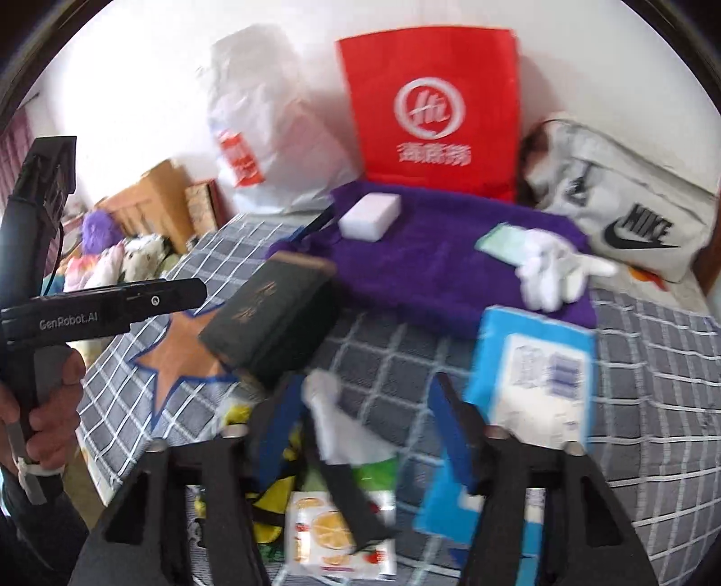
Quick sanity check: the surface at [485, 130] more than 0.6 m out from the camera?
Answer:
No.
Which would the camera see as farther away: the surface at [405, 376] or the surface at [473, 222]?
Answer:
The surface at [473, 222].
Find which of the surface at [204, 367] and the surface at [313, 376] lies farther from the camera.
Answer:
The surface at [204, 367].
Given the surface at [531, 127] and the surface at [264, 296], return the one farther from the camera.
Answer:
The surface at [531, 127].
